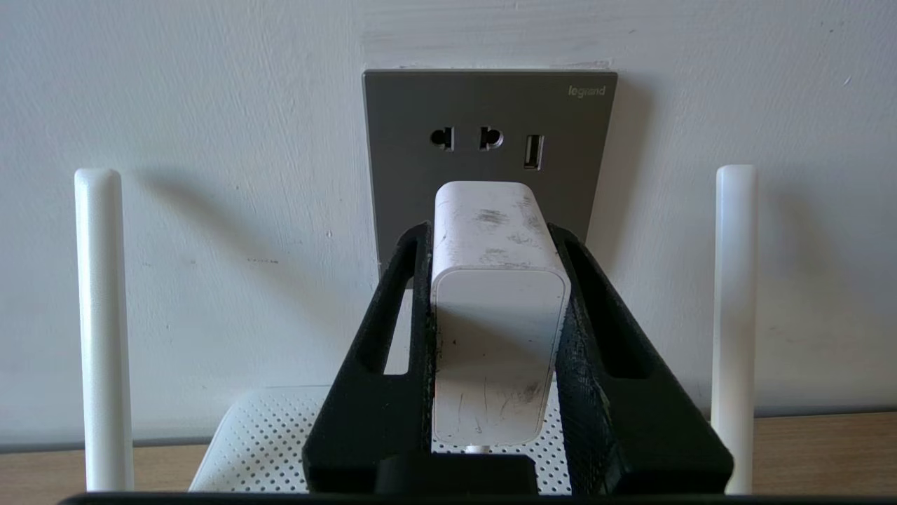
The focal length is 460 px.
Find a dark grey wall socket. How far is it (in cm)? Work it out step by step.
Pixel: (465, 125)
Edge pixels: (371, 171), (598, 171)
Apparent span = 598 - 371 = 227 px
True span ≈ 8.9 cm
Depth = focal length × true span / apparent span = 460 × 8.9 / 227 = 18.0 cm
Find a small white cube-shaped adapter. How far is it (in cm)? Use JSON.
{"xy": [500, 293], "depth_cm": 9.8}
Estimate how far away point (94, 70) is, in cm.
16.1
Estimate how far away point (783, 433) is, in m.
0.251
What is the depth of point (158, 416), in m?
0.249
